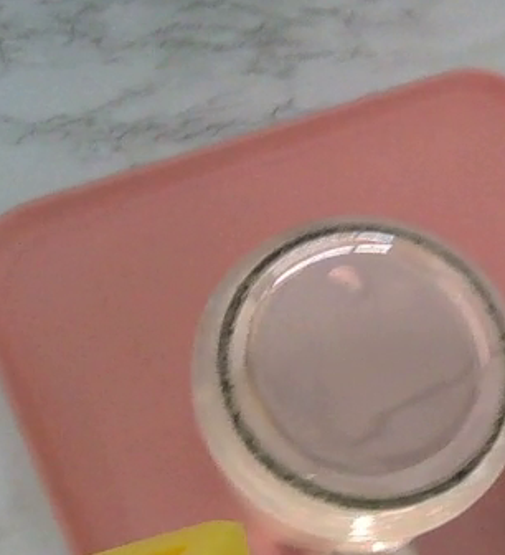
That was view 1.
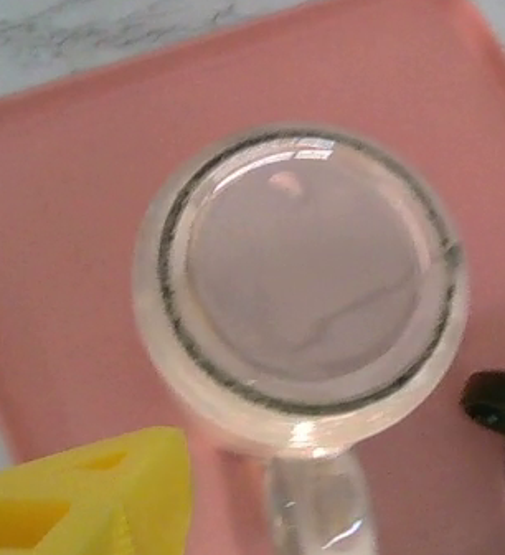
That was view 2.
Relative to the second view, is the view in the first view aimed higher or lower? higher
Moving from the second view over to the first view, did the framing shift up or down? up
